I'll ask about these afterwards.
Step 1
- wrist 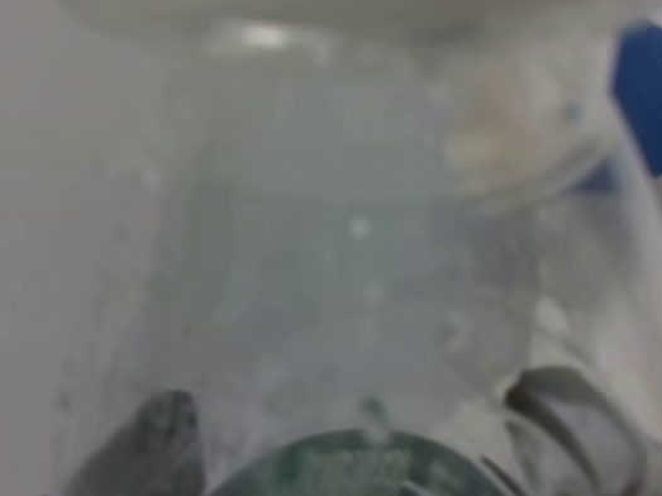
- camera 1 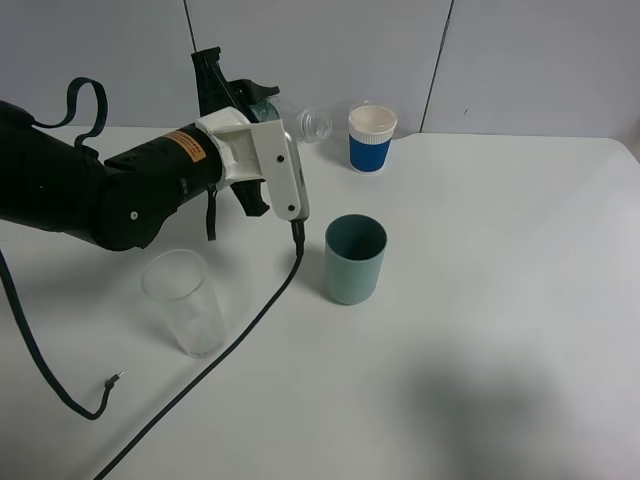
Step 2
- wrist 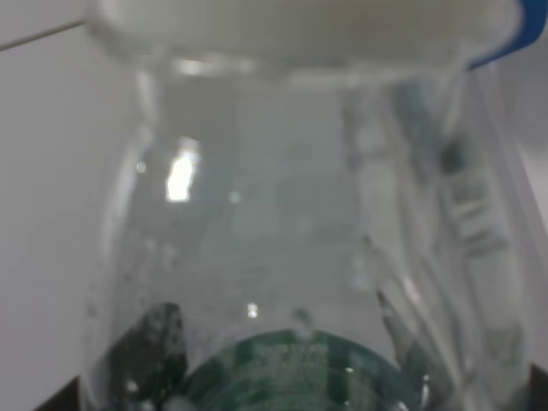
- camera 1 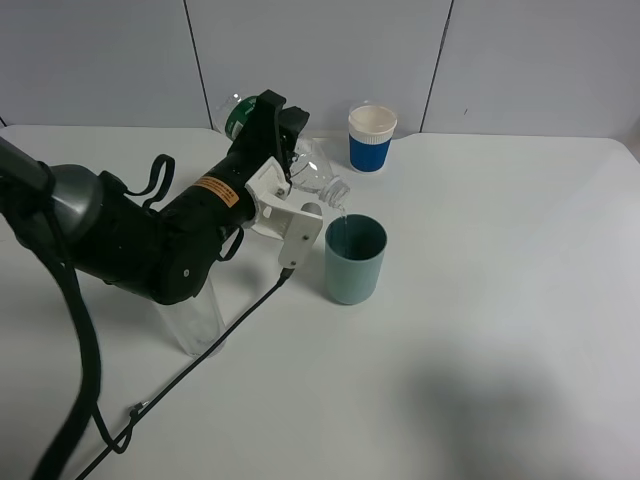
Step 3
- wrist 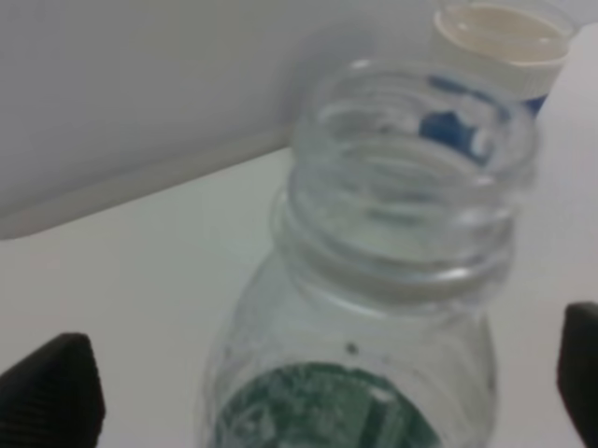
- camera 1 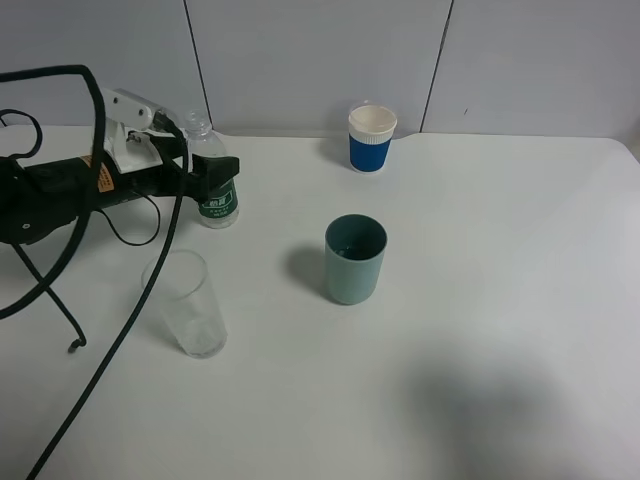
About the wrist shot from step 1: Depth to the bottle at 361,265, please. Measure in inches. approximately 11.5 inches
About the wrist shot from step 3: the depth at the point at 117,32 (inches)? approximately 10.4 inches
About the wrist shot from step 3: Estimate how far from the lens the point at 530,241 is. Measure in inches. approximately 11.6 inches
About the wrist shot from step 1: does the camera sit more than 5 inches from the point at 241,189 yep
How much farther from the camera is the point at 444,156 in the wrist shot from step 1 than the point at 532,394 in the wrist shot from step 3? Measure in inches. 4.0 inches
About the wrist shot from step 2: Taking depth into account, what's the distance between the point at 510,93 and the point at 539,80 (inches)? approximately 0.8 inches
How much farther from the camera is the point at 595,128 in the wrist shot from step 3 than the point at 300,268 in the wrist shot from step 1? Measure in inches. 4.6 inches
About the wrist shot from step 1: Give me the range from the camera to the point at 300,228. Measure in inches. approximately 11.7 inches
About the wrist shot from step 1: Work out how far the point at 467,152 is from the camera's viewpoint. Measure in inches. approximately 12.7 inches
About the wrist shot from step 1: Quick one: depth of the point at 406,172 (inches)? approximately 12.5 inches
